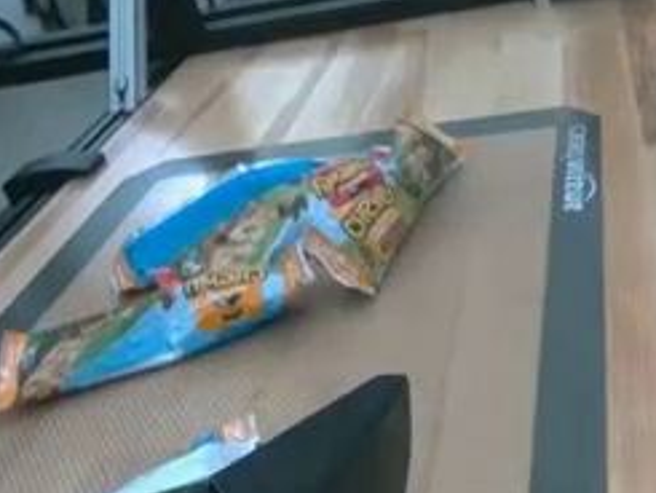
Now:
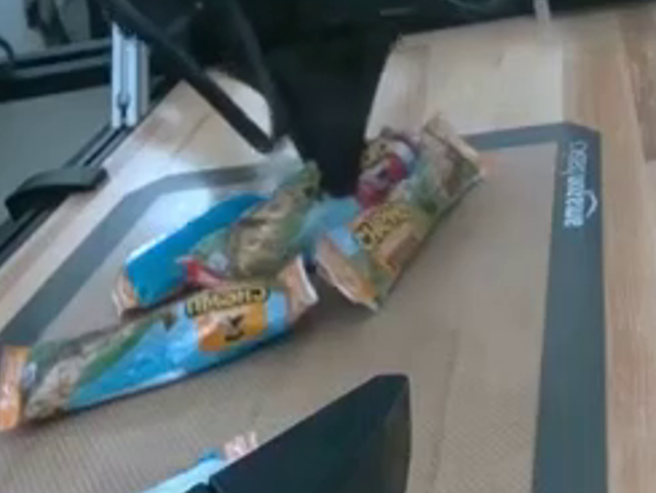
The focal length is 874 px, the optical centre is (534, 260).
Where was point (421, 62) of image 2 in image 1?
[419, 47]
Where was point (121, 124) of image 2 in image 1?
[120, 109]
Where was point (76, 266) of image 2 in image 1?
[75, 249]
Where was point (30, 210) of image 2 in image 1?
[29, 195]
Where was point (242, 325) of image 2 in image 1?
[239, 304]
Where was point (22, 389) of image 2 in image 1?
[20, 371]
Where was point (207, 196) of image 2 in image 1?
[204, 180]
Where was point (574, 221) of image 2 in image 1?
[573, 204]
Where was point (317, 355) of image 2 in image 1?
[315, 336]
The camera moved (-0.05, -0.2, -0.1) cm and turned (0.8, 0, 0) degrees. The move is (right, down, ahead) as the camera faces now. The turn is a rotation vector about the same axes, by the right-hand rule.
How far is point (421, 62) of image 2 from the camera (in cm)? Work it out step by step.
Same point in image 1: (419, 47)
Lens distortion: small
With the camera's turn undone = (419, 47) rotated by (-0.8, 0, 0) degrees = (419, 60)
Disparity in x = 419 - 421 = -2 px, too small to triangulate
Depth by eye ≈ 65.6 cm
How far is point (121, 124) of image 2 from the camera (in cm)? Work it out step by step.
Same point in image 1: (120, 109)
Lens distortion: small
With the camera's turn undone = (120, 109) rotated by (-0.8, 0, 0) degrees = (121, 122)
Disparity in y = 122 - 124 = -2 px, too small to triangulate
Depth by eye ≈ 64.6 cm
